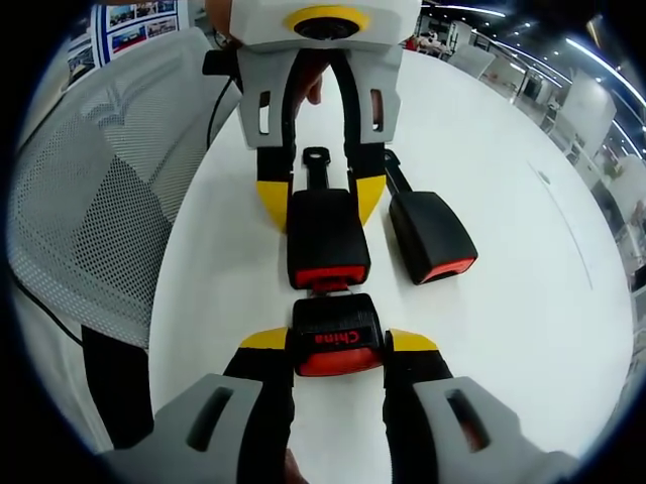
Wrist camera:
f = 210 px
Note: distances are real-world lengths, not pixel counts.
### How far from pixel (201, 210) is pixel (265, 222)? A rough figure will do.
70 mm

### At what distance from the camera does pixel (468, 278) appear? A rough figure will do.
155 mm

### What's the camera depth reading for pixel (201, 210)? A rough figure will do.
175 mm

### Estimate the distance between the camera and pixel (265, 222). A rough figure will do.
172 mm

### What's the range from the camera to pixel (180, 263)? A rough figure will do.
146 mm

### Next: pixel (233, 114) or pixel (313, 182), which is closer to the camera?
Pixel (313, 182)

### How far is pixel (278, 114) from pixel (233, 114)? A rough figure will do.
245 mm

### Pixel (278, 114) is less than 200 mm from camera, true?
Yes

